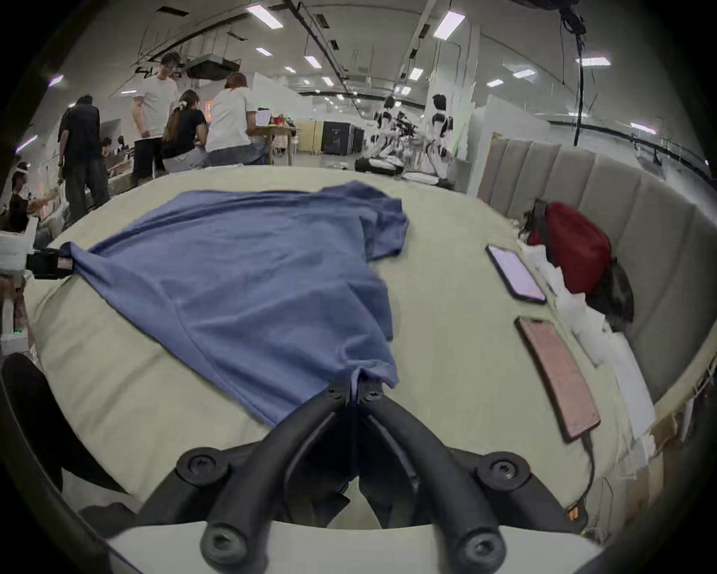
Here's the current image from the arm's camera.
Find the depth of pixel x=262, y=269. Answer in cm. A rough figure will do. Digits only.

20

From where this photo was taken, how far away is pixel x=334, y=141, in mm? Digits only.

6282

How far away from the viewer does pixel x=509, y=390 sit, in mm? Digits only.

142

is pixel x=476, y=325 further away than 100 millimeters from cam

Yes.

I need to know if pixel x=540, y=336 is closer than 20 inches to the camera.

Yes.

